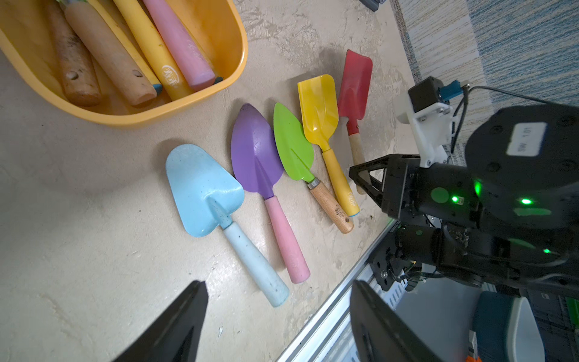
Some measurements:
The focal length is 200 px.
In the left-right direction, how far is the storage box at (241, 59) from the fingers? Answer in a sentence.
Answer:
The left-right offset of the storage box at (241, 59) with respect to the end effector is 0.036 m left.
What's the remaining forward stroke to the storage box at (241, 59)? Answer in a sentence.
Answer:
Along where the gripper points, the separation between its tips and the storage box at (241, 59) is 0.155 m.
